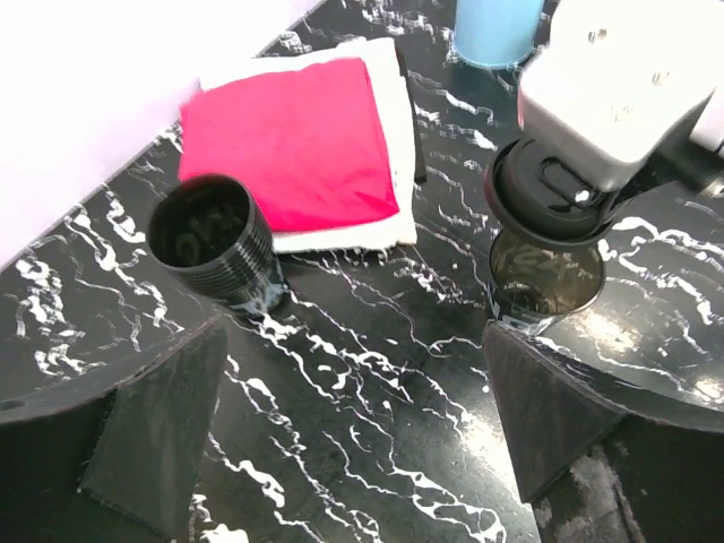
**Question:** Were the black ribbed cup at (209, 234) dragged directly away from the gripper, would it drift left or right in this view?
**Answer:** left

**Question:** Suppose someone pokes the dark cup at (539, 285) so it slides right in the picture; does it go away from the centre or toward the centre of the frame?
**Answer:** away from the centre

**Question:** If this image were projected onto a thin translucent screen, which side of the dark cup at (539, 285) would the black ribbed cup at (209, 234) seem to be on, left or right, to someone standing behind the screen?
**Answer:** right

